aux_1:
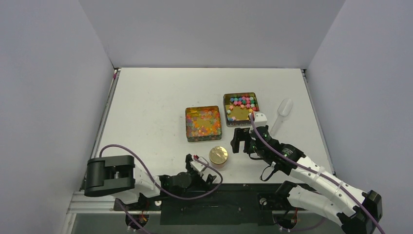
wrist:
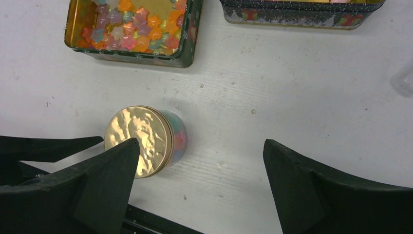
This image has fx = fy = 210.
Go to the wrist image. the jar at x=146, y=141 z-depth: 23.5 cm
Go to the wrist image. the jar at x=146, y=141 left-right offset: left: 6.2 cm
